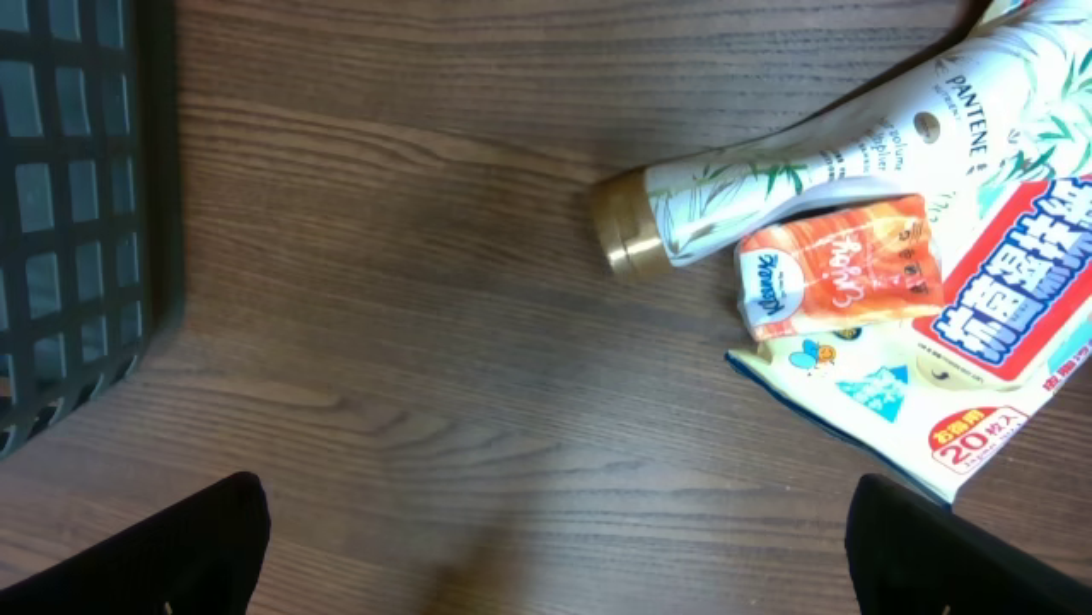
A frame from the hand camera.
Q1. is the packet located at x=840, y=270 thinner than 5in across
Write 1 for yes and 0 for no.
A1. 1

